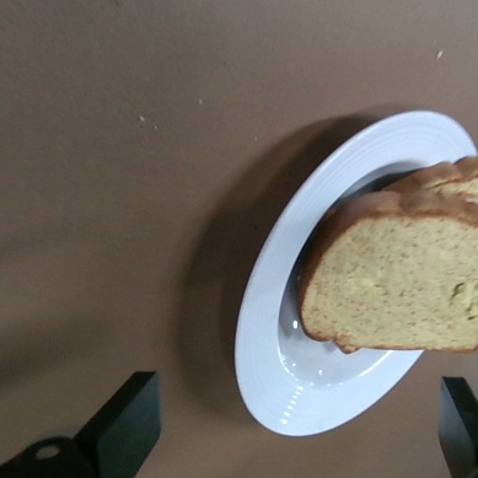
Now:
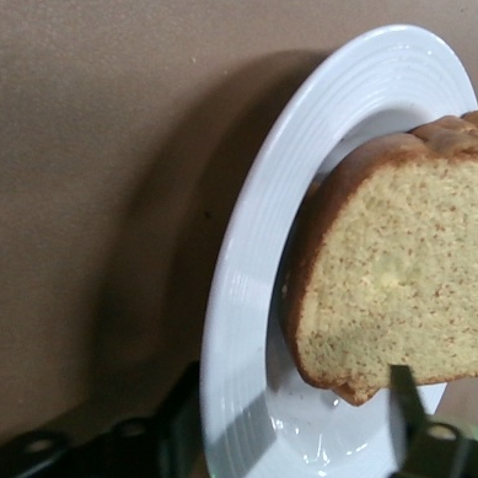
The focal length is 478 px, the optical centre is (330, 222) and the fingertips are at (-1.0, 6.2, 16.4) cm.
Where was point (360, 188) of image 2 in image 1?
[348, 230]
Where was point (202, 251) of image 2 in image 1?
[248, 251]
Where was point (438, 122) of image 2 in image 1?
[433, 168]
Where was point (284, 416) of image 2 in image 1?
[292, 353]
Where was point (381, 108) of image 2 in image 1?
[387, 163]
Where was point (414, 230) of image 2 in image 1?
[385, 255]
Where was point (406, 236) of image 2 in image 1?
[379, 259]
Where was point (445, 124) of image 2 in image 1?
[438, 171]
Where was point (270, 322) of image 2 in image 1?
[287, 296]
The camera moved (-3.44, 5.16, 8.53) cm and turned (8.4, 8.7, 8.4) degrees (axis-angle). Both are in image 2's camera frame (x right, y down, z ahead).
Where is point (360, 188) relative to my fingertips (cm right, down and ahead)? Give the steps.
Same point in image 1: (348, 230)
Lens distortion: small
Without the rotation = (348, 230) rotated by (-8.4, -8.7, -8.4) degrees = (281, 304)
Parallax in y = 304 − 188 = 116 px
Pixels from centre = 304 − 222 = 82 px
Depth = (focal length × move down − pixels from centre × move ahead) ÷ parallax = (478 × 5.16 − 82 × 8.53) ÷ 116 = (2466.48 − 699.46) ÷ 116 = 1767.02 ÷ 116 = 15.2 cm
Right of the camera = (x − centre x) × depth ÷ focal length = (360 − 330) × 15.2 ÷ 478 = 1.0 cm
Down from the camera = (y − centre y) × depth ÷ focal length = (188 − 222) × 15.2 ÷ 478 = -1.1 cm
From the fingertips = (right, down, depth) − fingertips = (1.0, -1.1, 15.2) − (-1.0, 6.2, 16.4) = (2.0, -7.3, -1.2) cm
Between the fingers? no
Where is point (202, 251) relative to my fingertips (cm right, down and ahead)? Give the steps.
Same point in image 1: (248, 251)
Lens distortion: small
Without the rotation = (248, 251) rotated by (-8.4, -8.7, -8.4) degrees = (179, 343)
Parallax in y = 343 − 251 = 92 px
Pixels from centre = 343 − 222 = 121 px
Depth = (focal length × move down − pixels from centre × move ahead) ÷ parallax = (478 × 5.16 − 121 × 8.53) ÷ 92 = (2466.48 − 1032.13) ÷ 92 = 1434.35 ÷ 92 = 15.6 cm
Right of the camera = (x − centre x) × depth ÷ focal length = (202 − 330) × 15.6 ÷ 478 = -4.2 cm
Down from the camera = (y − centre y) × depth ÷ focal length = (251 − 222) × 15.6 ÷ 478 = 0.9 cm
From the fingertips = (right, down, depth) − fingertips = (-4.2, 0.9, 15.6) − (-1.0, 6.2, 16.4) = (-3.2, -5.3, -0.8) cm
Between the fingers? no
